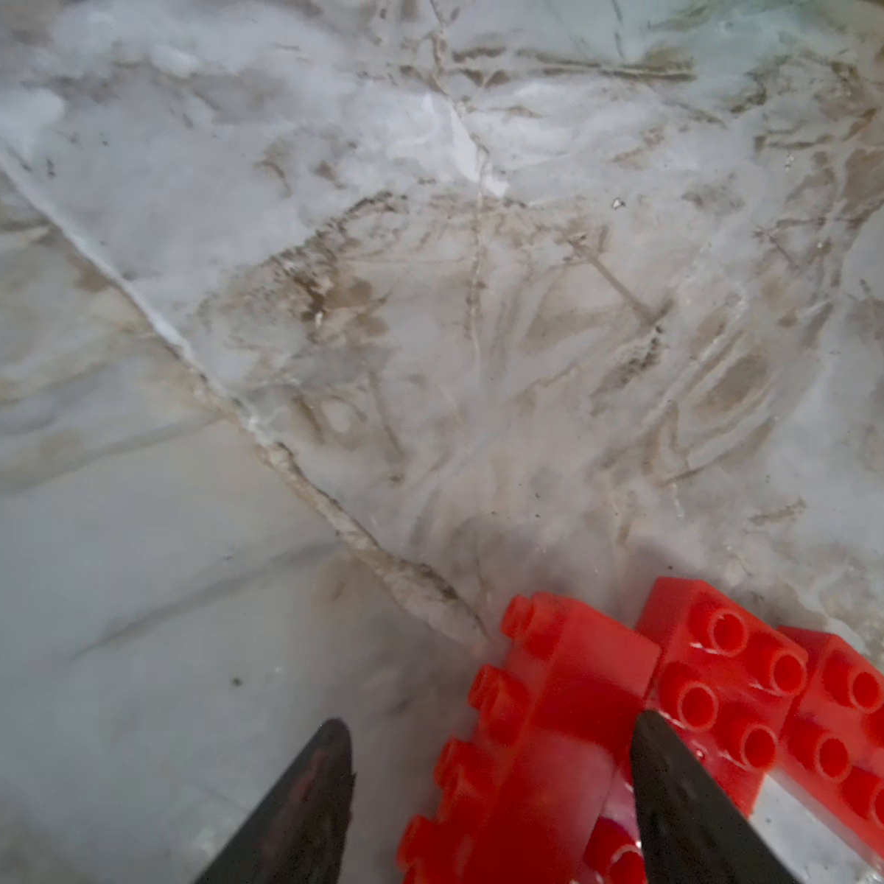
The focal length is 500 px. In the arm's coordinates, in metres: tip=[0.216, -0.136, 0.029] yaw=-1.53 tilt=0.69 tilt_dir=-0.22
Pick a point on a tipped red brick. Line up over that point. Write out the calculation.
Tipped red brick: pixel (551, 710)
Where the gripper would land: (491, 740)
Gap right in the image ≈ 0.009 m
Gap up in the image ≈ 0.007 m
Image right, in the arm's axes = (cos(yaw), sin(yaw)) = (cos(-1.53), sin(-1.53)) = (0.041, -0.999)
Image up, in the arm's axes = (-sin(yaw), cos(yaw)) = (0.999, 0.041)
Move = gap right × image right + gap up × image up = 0.009 × (0.041, -0.999) + 0.007 × (0.999, 0.041) = (0.007, -0.009) m
New position = tip + move = (0.216, -0.136) + (0.007, -0.009) = (0.223, -0.145) m
Distance to move = √(0.007² + (-0.009)²) = 0.011 m
Lined up before the move (within 0.02 m)? 0.011 < 0.02, so yes
